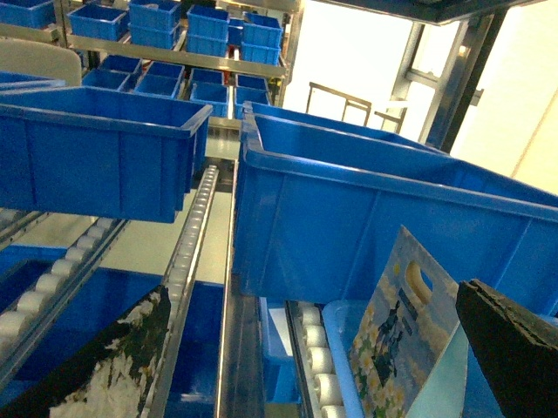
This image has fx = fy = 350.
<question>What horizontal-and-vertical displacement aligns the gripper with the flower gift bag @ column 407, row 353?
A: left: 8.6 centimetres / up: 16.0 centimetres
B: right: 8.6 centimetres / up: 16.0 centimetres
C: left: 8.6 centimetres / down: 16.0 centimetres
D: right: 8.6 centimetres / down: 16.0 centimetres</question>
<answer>D</answer>
